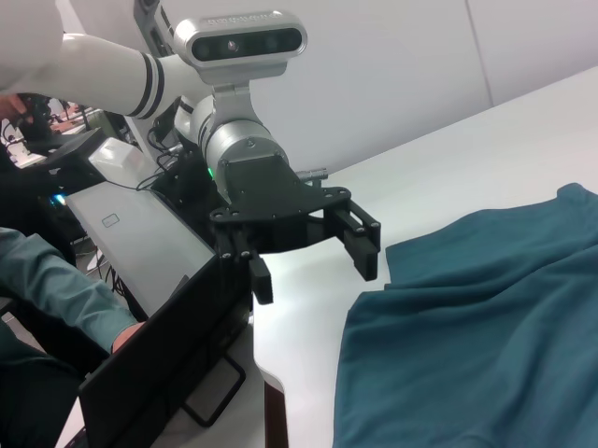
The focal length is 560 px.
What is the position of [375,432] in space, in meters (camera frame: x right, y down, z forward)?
(0.041, 0.118, 0.326)

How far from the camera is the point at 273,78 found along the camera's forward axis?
82.5 cm

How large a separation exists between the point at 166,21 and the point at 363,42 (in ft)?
0.921

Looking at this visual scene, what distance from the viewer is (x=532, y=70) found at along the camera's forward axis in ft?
2.828

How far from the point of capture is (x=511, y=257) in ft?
1.369

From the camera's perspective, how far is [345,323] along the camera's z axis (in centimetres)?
42.4

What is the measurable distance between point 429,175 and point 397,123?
0.220 meters

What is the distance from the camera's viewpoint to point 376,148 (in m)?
0.877

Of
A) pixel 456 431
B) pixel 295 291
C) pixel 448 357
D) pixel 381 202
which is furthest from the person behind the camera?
pixel 381 202

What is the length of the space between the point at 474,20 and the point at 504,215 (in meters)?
0.431

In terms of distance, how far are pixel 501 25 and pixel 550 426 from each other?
0.695 metres

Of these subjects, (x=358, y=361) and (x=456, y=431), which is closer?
(x=456, y=431)

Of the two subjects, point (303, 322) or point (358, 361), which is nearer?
point (358, 361)

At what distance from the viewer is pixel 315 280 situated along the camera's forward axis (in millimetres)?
551

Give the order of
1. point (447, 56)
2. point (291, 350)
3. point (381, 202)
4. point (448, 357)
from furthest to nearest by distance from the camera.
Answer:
point (447, 56) > point (381, 202) > point (291, 350) > point (448, 357)

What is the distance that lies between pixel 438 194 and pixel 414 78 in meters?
0.303

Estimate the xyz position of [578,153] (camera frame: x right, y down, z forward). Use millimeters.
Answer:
(277, -74, 577)

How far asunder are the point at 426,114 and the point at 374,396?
611mm

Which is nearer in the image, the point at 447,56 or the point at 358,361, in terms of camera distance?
the point at 358,361

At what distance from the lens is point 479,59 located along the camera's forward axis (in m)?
0.853

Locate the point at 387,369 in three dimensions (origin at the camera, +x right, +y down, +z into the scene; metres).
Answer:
(0.054, 0.093, 0.370)

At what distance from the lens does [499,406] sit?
0.311 m

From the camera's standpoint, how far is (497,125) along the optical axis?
738 millimetres
